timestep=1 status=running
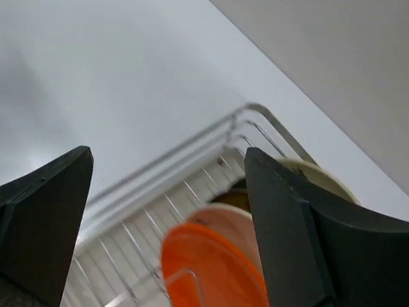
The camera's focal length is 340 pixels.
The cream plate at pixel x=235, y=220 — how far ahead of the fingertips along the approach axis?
About 1.5 in along the axis.
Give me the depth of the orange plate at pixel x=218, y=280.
Approximately 11.5 in.
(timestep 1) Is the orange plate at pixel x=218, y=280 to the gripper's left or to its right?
My answer: right.
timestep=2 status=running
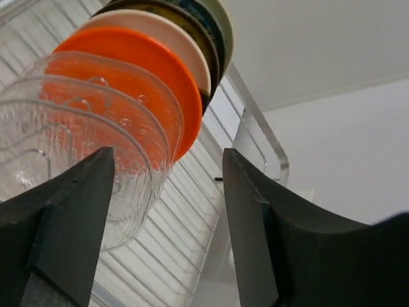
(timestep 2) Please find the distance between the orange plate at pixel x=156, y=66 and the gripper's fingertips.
About 5.8 in from the orange plate at pixel x=156, y=66.
